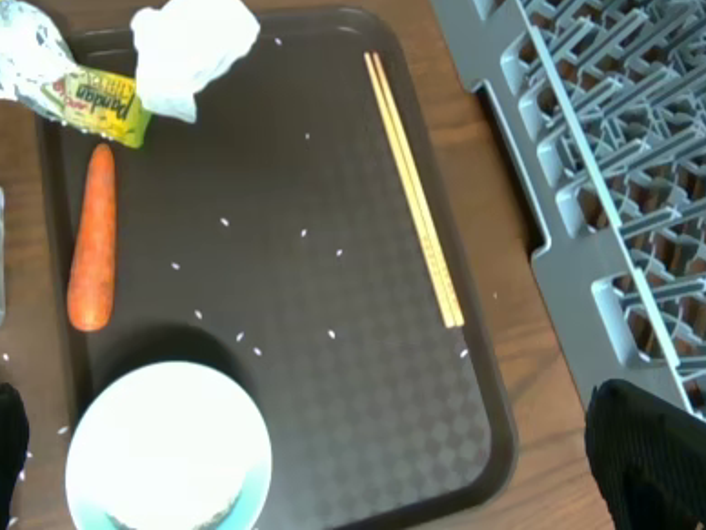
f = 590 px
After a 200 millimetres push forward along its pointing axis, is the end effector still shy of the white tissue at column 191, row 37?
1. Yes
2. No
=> 1
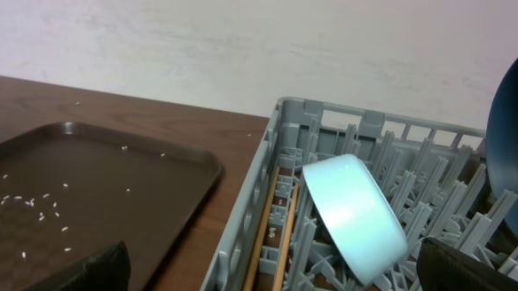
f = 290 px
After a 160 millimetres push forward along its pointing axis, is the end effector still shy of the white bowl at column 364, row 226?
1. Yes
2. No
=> 2
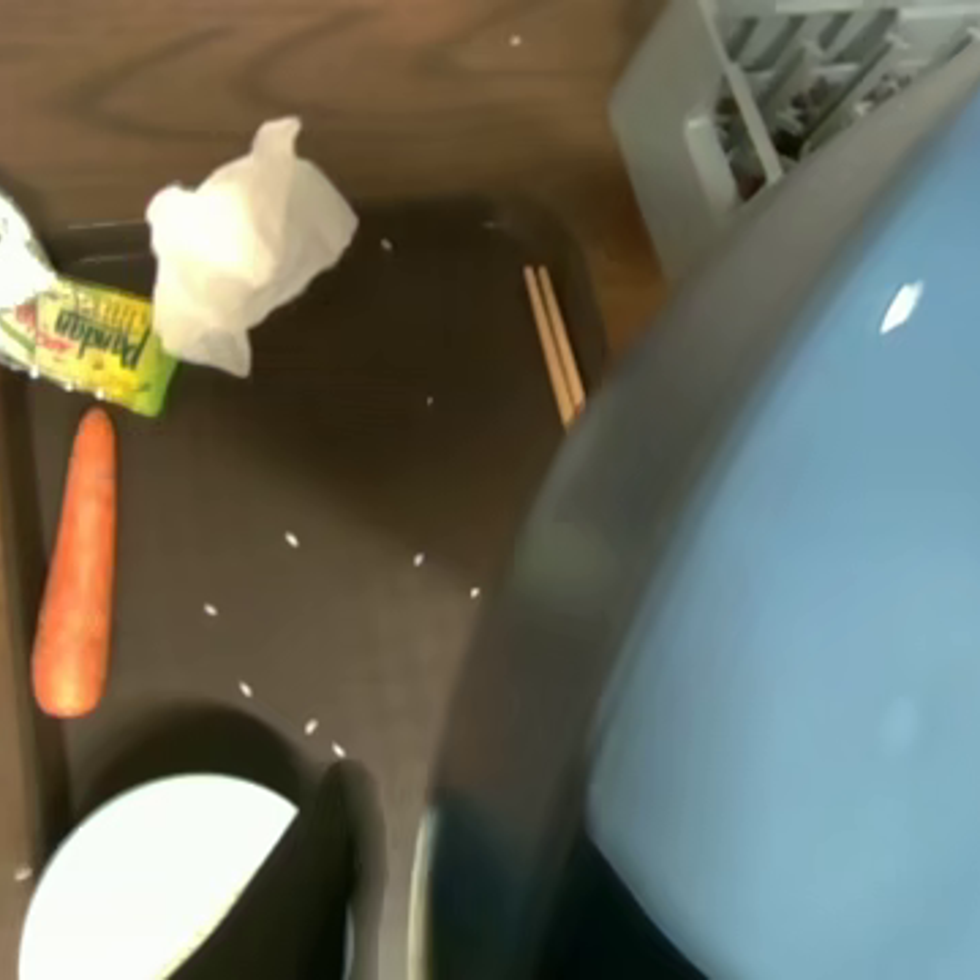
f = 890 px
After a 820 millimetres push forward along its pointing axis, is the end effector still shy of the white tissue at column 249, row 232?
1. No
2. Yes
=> 1
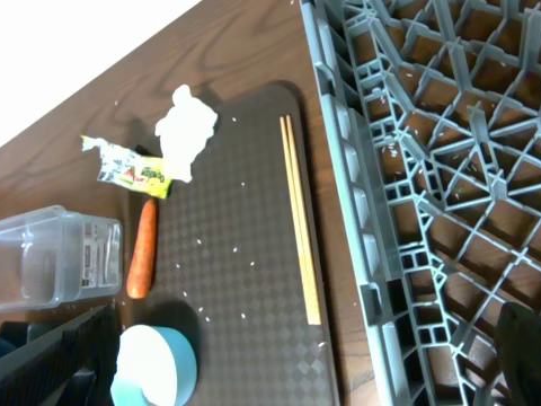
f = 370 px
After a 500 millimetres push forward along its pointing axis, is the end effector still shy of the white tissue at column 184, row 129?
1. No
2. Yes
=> 1
